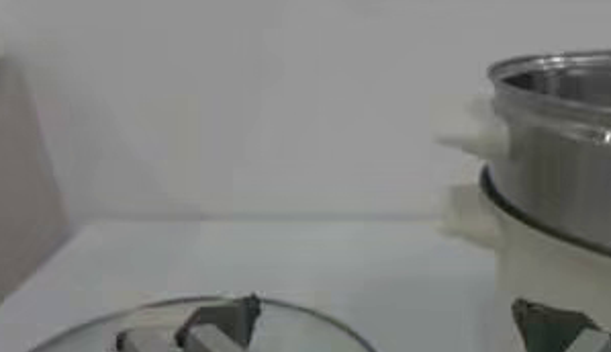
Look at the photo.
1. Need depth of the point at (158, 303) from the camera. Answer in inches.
24.8
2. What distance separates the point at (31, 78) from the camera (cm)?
78.8
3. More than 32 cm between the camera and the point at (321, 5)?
yes
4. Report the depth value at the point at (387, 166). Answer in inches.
30.4
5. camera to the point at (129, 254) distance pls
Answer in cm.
72.7
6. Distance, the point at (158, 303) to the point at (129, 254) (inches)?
4.5
